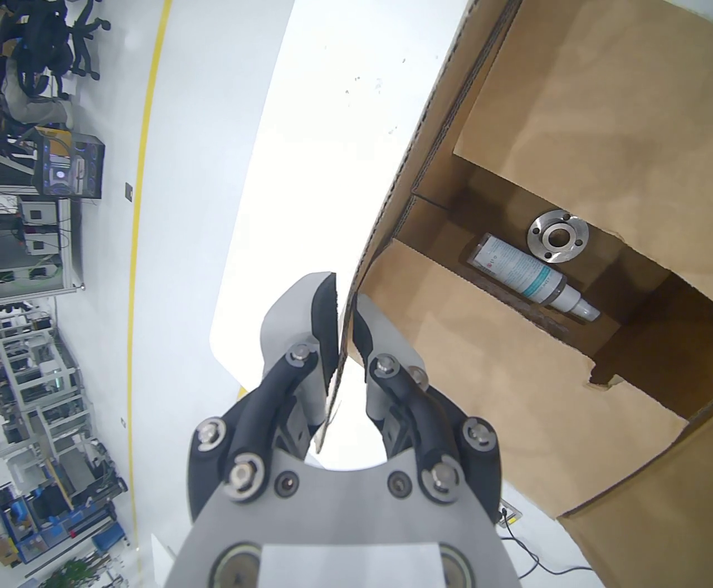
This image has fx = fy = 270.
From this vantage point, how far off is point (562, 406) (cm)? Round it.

Point (562, 406) sits about 17 centimeters away.

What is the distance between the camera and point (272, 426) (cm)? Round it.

I'd estimate 7 centimeters.

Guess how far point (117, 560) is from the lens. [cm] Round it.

Somewhere near 406 centimeters.

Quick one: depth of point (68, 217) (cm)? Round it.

Roughly 234 centimeters from the viewpoint.

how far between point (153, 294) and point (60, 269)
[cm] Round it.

My estimate is 151 centimeters.

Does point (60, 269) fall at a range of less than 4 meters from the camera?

yes

